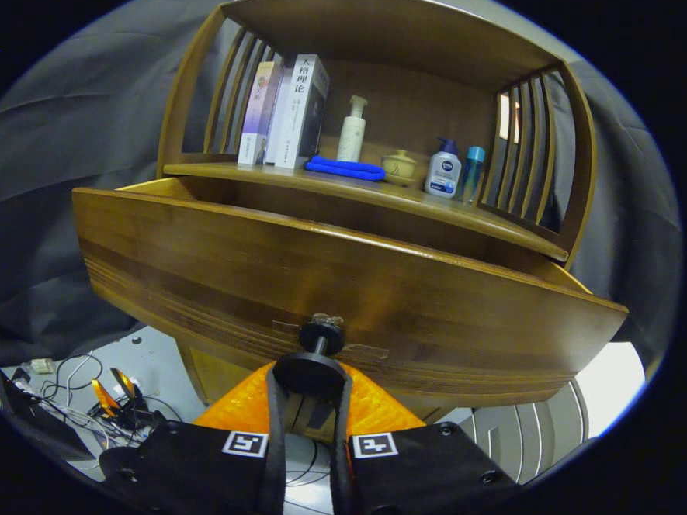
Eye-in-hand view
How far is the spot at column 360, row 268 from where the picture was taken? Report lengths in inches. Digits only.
5.3
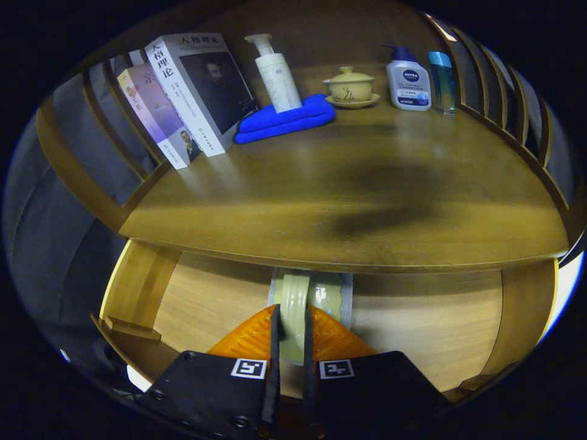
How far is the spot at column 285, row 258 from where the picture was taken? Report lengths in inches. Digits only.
4.4
